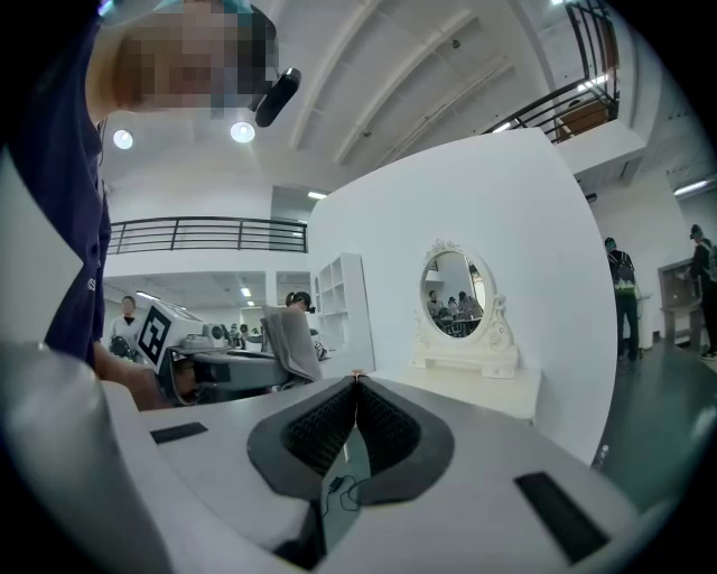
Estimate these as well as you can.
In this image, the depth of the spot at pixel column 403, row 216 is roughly 1.347 m.
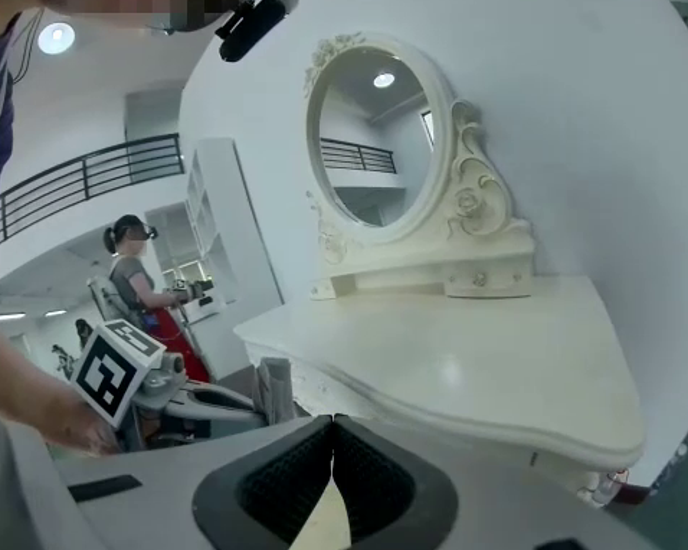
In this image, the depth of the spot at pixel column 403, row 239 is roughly 0.601 m.
